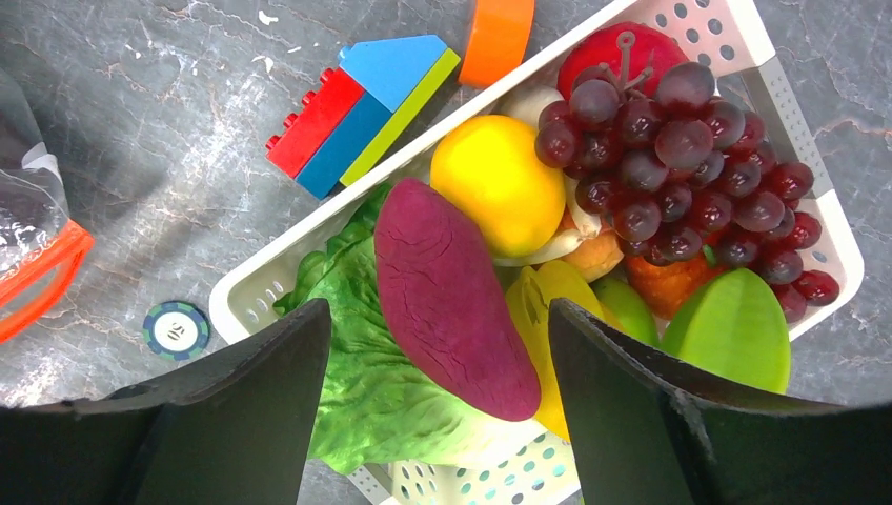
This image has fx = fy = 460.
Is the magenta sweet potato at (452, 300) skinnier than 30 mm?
No.

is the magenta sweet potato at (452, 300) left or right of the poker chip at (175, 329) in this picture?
right

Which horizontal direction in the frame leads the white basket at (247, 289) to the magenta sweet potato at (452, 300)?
right

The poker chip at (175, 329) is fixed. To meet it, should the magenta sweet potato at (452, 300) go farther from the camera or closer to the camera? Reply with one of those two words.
farther

